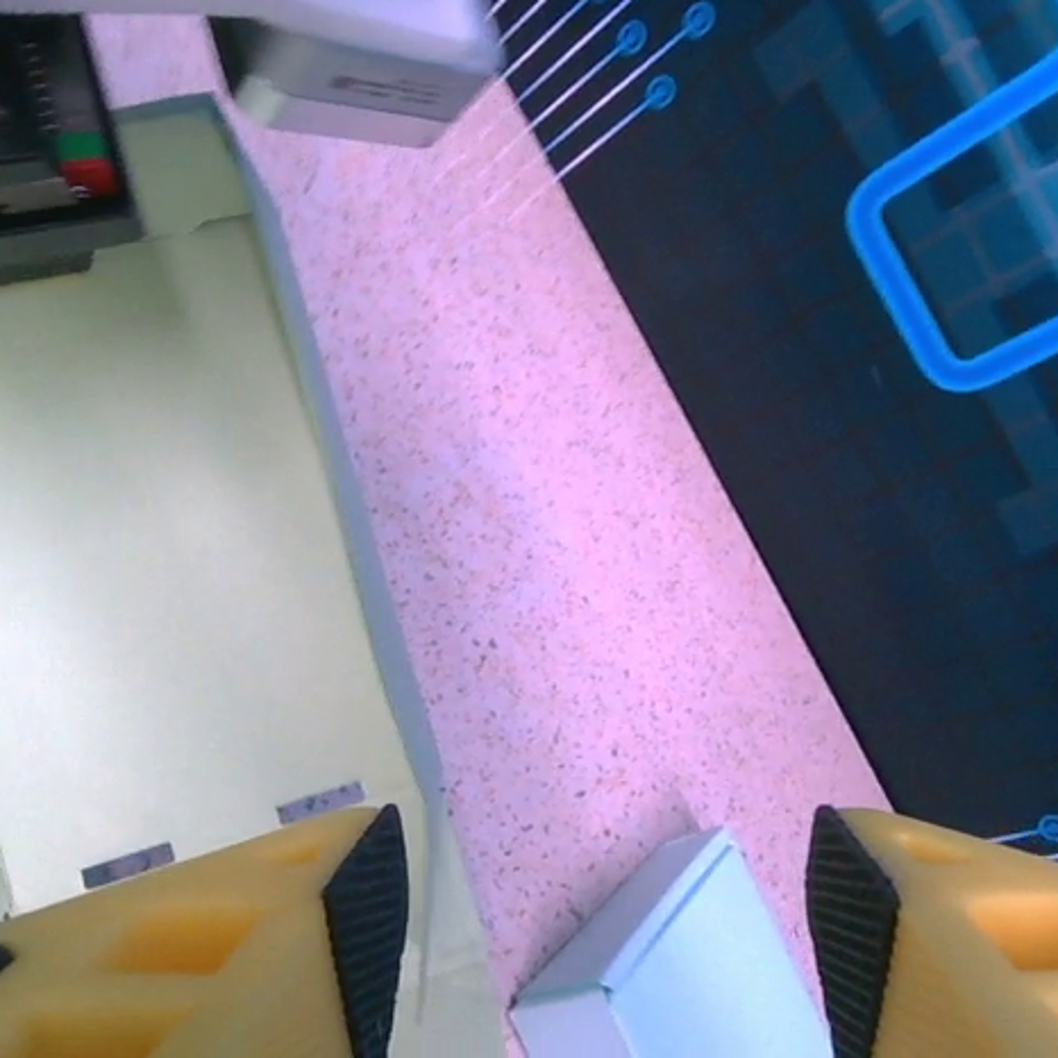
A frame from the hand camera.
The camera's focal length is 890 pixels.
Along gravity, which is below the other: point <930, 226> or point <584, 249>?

Point <584, 249>.

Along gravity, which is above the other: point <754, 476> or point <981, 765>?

Point <981, 765>.

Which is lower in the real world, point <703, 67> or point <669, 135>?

Point <669, 135>.

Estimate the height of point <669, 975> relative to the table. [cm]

4.2cm.

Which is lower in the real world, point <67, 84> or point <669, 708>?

Point <669, 708>.

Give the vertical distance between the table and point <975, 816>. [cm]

4.6cm.

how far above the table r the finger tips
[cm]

18.8cm.

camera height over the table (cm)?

25.2cm.

